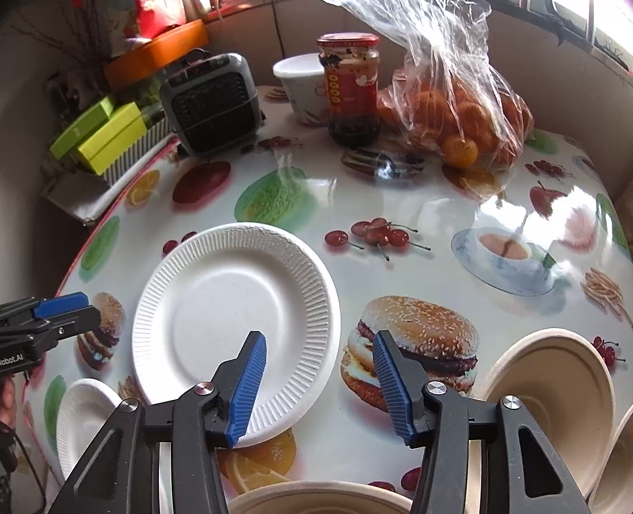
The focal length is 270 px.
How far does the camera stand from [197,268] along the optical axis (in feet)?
0.697

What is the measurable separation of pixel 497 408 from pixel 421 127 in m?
0.281

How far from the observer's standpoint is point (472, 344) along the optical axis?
0.156 metres

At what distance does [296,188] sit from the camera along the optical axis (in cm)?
26.6

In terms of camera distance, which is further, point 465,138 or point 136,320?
point 465,138

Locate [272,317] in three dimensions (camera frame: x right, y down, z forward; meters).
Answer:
(-0.032, 0.044, 0.187)

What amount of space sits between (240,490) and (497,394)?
17.5cm

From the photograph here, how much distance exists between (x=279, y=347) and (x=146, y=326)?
4.69 inches

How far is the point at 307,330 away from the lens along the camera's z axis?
17.1 cm

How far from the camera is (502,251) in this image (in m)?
0.192

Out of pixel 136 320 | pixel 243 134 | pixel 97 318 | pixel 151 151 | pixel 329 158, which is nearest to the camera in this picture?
pixel 97 318

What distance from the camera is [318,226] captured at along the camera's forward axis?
0.766 feet

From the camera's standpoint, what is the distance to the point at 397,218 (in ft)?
0.742

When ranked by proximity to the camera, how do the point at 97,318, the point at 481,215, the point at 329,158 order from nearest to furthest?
the point at 97,318, the point at 481,215, the point at 329,158

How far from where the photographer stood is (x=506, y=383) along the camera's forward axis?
11.0 cm

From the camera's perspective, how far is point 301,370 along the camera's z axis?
15.7cm

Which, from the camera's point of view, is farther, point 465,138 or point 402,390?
point 465,138

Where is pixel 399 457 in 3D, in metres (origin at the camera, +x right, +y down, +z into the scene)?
(0.052, 0.124, 0.124)

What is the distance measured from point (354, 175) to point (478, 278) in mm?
159

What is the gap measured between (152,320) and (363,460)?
0.638 feet

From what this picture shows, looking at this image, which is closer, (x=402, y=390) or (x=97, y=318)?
(x=402, y=390)

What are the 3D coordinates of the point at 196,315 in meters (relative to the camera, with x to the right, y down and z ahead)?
(-0.096, 0.046, 0.193)

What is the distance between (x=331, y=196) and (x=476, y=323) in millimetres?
172
